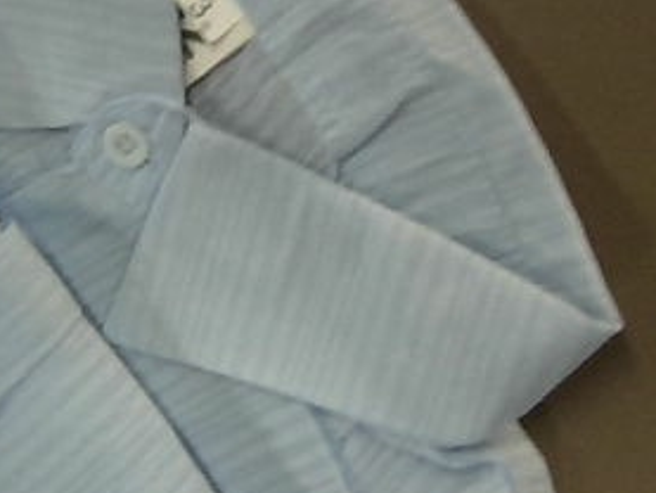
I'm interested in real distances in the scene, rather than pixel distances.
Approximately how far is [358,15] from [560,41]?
4.5 cm

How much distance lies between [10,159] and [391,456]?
4.79 inches

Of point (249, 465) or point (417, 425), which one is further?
point (249, 465)

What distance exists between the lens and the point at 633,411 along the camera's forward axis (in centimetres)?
26.1

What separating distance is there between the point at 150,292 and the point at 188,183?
1.21 inches

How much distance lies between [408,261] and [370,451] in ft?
0.164

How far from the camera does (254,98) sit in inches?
10.28

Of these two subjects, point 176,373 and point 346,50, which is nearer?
point 346,50

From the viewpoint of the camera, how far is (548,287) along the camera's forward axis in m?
0.247

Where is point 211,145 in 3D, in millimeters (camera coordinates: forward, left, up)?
(265, 28, 24)

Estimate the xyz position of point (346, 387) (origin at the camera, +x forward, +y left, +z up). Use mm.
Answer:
(265, -4, -33)

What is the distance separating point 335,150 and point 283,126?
1.4 centimetres

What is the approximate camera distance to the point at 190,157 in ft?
0.876

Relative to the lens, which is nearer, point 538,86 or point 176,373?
point 538,86

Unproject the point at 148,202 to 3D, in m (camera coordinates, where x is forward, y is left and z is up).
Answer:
(0.273, 0.045, 0.011)

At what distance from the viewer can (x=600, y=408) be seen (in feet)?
0.860

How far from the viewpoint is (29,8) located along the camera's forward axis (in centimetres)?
26.8

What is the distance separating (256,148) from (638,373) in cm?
10.0

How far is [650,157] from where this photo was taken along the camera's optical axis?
248 millimetres

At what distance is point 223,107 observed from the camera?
26.4 centimetres

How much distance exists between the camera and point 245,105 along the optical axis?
262 millimetres
